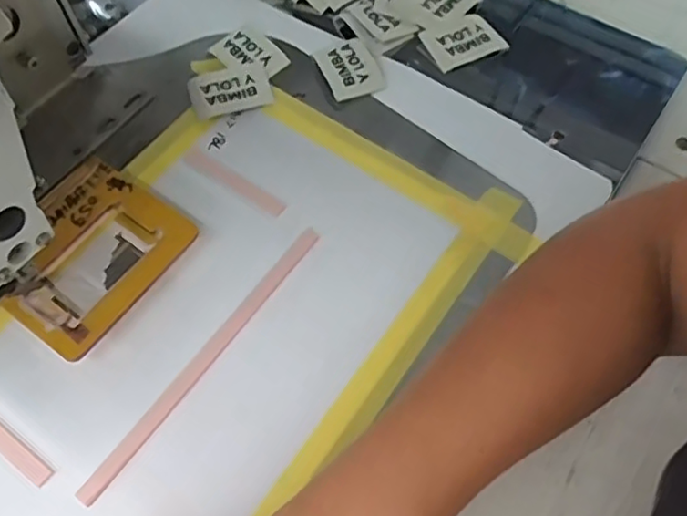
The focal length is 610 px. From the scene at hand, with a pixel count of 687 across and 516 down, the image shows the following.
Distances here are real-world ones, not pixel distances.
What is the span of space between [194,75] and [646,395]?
377mm

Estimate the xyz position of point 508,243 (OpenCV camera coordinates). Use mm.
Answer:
(103, -9, 383)

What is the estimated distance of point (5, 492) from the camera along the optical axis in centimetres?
32.4

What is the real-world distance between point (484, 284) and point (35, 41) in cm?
31.8

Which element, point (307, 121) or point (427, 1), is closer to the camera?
point (307, 121)

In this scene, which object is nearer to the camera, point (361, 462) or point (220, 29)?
point (361, 462)

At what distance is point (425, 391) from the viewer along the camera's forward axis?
0.942 ft

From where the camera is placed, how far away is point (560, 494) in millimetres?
337

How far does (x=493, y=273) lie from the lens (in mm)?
376

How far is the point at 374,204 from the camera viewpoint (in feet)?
1.325

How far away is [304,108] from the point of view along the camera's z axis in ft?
1.457

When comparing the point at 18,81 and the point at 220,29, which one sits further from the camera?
the point at 220,29

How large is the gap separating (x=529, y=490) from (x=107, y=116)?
345 millimetres

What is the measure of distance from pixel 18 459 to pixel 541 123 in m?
0.389

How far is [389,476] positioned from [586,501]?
137mm

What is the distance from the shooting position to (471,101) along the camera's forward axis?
44.7 centimetres

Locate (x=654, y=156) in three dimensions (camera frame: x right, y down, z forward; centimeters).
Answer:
(22.0, -7.2, 43.5)

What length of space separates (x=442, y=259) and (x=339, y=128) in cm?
12.4

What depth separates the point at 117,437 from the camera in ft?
1.120

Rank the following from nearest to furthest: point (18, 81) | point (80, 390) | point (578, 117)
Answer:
1. point (80, 390)
2. point (18, 81)
3. point (578, 117)

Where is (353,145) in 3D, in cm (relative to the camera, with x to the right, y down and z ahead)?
(0.7, -7.8, 42.8)

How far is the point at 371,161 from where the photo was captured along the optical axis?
0.419 m

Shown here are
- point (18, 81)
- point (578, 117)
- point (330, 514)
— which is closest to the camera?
point (330, 514)
